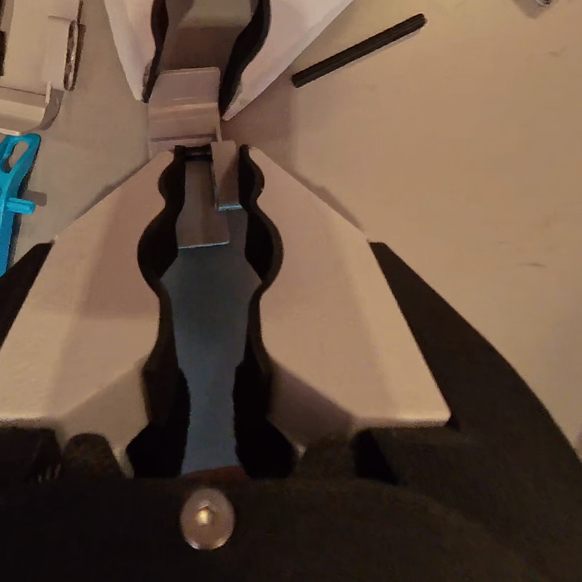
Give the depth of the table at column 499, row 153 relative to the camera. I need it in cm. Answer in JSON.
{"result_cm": 15.9}
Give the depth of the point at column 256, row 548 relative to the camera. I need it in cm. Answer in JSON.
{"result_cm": 5.4}
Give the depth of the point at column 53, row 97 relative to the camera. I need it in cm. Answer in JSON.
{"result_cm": 13.7}
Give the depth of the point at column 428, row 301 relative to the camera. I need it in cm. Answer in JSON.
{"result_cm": 8.8}
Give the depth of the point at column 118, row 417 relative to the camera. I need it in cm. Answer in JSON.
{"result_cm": 7.0}
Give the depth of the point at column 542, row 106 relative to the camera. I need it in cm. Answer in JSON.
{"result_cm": 15.8}
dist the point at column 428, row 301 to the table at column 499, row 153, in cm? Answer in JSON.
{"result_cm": 9.5}
